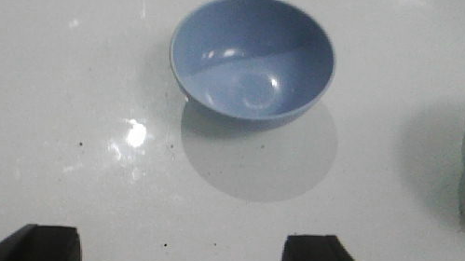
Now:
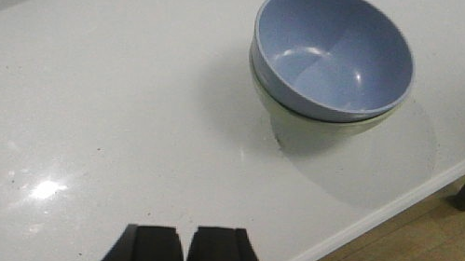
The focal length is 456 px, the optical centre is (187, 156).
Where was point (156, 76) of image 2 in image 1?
[342, 93]
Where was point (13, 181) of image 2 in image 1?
[171, 146]
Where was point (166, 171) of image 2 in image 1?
[324, 197]
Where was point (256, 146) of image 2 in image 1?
[432, 209]
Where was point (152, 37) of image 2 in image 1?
[350, 50]
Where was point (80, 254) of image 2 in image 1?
[215, 245]
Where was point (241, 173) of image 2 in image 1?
[406, 232]
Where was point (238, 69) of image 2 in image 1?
[435, 117]
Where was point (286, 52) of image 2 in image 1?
out of view
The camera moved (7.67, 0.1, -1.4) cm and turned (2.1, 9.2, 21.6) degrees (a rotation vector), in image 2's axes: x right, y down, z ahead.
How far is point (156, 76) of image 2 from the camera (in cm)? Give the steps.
In image 1: (342, 93)
Lens distortion: small
Corrected for the turn = (342, 93) rotated by (-2.1, -9.2, -21.6) degrees = (236, 74)
Disparity in x = 236 - 156 = 80 px
Pixels from centre = 236 - 187 = 49 px
Depth = (focal length * move right - pixels from centre * move ahead) / disparity = (456 * 7.67 - 49 * (-1.4)) / 80 = (3497.52 - (-68.6)) / 80 = 3566.12 / 80 = 44.6 cm
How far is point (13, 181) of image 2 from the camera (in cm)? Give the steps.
In image 1: (171, 146)
Lens distortion: small
Corrected for the turn = (171, 146) rotated by (-2.1, -9.2, -21.6) degrees = (99, 183)
Disparity in x = 99 - 13 = 86 px
Pixels from centre = 99 - 187 = -88 px
Depth = (focal length * move right - pixels from centre * move ahead) / disparity = (456 * 7.67 - (-88) * (-1.4)) / 86 = (3497.52 - 123.2) / 86 = 3374.32 / 86 = 39.2 cm
